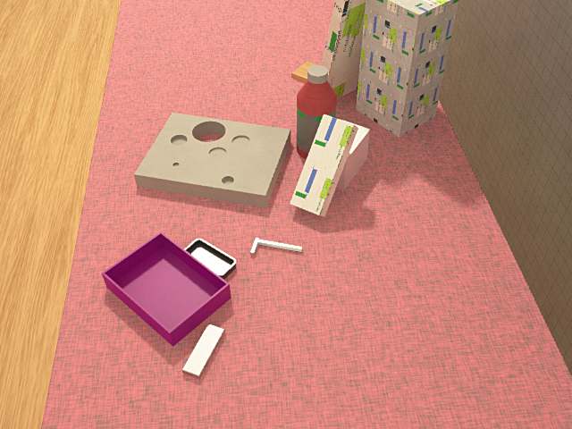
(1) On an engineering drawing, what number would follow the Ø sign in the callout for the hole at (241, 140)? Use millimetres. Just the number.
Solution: 29
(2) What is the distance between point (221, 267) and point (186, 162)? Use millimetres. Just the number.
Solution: 202
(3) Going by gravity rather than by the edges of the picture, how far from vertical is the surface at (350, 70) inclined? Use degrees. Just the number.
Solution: 11
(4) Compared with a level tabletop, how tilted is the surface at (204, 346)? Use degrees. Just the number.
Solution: 0
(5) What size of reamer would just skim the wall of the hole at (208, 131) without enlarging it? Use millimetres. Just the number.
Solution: 55
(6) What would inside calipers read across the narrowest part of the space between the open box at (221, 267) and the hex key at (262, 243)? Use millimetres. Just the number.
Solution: 25
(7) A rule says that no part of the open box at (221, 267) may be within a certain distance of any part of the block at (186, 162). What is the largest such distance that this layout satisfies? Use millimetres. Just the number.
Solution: 89
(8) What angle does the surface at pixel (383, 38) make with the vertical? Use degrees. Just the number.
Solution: 0
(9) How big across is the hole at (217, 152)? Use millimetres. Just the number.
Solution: 28
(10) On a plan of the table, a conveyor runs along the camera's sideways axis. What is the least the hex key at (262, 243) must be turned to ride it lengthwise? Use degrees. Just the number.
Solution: 13
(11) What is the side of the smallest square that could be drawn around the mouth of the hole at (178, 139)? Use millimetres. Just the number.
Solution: 27
